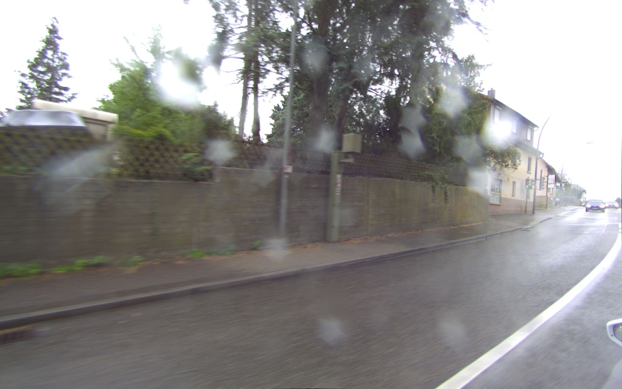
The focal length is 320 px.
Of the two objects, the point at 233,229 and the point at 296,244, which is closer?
the point at 233,229

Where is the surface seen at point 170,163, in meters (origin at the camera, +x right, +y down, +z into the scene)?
(-3.04, -0.68, 6.80)

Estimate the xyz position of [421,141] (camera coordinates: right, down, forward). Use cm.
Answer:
(507, -247, 1491)

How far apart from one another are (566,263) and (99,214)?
32.6 feet

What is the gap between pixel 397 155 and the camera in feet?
48.9

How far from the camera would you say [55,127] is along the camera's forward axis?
18.5 feet

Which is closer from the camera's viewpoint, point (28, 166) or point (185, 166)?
point (28, 166)

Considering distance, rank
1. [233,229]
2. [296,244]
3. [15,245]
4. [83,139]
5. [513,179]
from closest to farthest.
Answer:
1. [15,245]
2. [83,139]
3. [233,229]
4. [296,244]
5. [513,179]

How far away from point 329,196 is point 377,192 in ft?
9.23

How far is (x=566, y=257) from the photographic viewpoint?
8.15 metres

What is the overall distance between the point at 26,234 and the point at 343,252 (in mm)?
6038

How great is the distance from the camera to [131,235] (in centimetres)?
625

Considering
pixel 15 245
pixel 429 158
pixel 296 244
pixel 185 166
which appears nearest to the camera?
pixel 15 245

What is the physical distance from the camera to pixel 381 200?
1170cm

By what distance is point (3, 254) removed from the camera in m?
5.10

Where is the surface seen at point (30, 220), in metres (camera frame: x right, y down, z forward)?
(-4.71, 0.38, 5.31)

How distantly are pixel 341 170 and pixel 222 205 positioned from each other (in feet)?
14.3

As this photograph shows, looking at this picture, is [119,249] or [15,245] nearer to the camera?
[15,245]

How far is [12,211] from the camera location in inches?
205

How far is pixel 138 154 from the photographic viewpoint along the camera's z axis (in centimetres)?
641

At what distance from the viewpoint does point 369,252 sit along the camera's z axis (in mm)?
7906

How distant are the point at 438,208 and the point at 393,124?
4562 millimetres

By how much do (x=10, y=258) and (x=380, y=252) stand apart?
7316 mm
